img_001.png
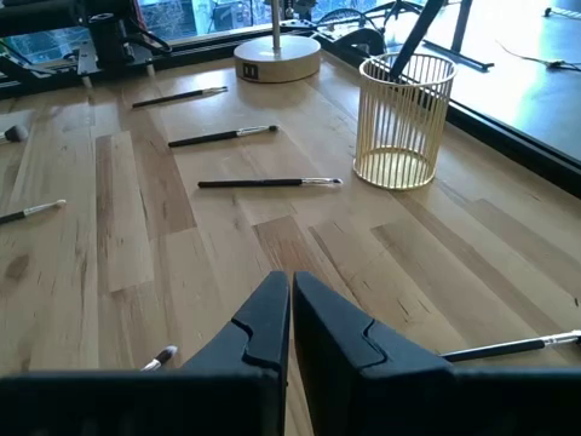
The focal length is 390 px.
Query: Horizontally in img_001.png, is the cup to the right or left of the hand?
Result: Right
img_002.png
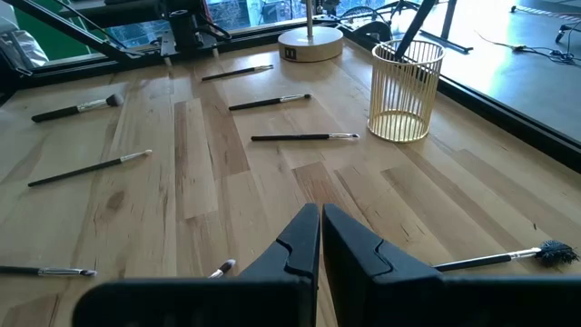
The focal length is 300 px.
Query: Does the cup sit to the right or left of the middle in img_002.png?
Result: Right
